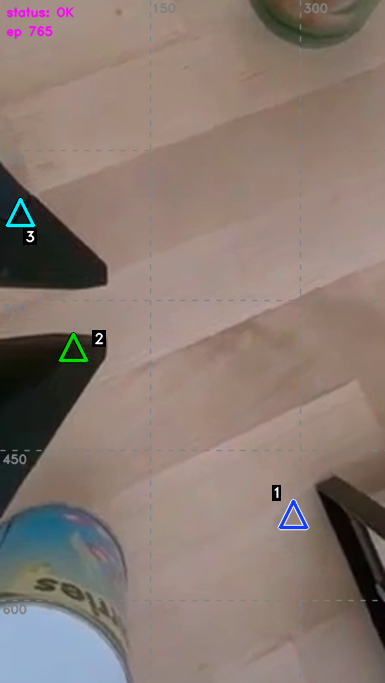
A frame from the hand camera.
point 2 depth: 0.091 m
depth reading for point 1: 0.287 m
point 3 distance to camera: 0.067 m
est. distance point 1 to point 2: 0.221 m
